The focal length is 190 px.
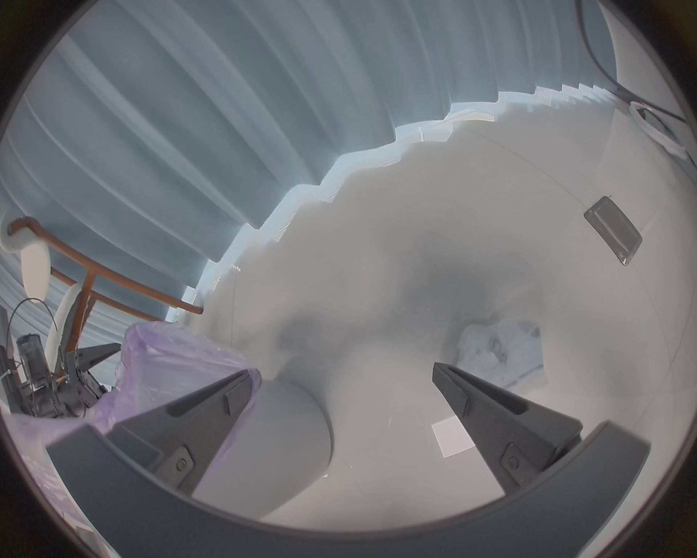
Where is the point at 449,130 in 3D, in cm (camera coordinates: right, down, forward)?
(28.6, -41.3, 39.7)

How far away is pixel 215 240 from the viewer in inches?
20.49

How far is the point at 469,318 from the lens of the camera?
0.219 metres

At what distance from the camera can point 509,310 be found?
196 millimetres

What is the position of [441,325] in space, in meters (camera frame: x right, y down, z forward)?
(0.128, 0.063, 0.233)

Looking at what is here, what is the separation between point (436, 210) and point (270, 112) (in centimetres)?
39.5

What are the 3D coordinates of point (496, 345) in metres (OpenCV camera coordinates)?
(0.150, 0.067, 0.151)

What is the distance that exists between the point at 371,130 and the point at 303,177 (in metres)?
0.219

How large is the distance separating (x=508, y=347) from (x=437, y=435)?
138mm

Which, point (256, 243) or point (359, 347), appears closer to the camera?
point (359, 347)

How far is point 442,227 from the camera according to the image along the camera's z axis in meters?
0.296

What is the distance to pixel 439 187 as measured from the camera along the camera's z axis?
0.333 meters

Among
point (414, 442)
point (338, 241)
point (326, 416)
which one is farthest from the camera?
point (338, 241)

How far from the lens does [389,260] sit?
0.315 m

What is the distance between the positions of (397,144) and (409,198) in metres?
0.242

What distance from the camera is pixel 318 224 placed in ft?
1.452

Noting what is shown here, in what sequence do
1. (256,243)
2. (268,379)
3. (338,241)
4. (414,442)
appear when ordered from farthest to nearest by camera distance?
(256,243)
(338,241)
(268,379)
(414,442)

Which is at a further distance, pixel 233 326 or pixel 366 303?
pixel 233 326

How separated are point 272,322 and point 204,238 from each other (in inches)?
14.98

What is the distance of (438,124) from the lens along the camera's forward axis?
42.8 cm

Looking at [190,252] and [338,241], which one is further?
[190,252]

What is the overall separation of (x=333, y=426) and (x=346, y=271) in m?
0.257

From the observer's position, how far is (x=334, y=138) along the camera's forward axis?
45.1cm
